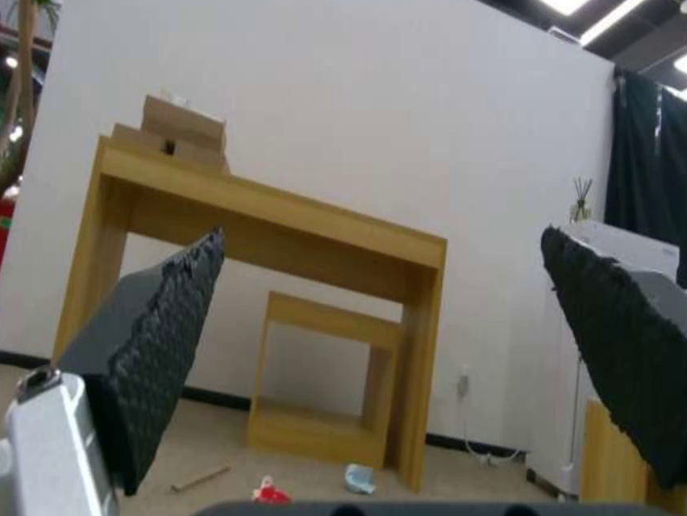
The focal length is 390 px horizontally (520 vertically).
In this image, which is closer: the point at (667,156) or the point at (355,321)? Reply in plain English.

The point at (355,321) is closer to the camera.

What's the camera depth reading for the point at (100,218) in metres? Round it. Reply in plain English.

It's roughly 1.4 m from the lens.

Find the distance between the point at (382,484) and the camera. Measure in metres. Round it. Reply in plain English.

1.5 m, roughly.

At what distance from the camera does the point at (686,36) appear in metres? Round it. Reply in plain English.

That's 4.7 m.

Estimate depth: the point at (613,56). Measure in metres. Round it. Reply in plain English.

Around 5.1 m.

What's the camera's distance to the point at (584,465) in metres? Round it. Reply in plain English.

It's about 1.5 m away.

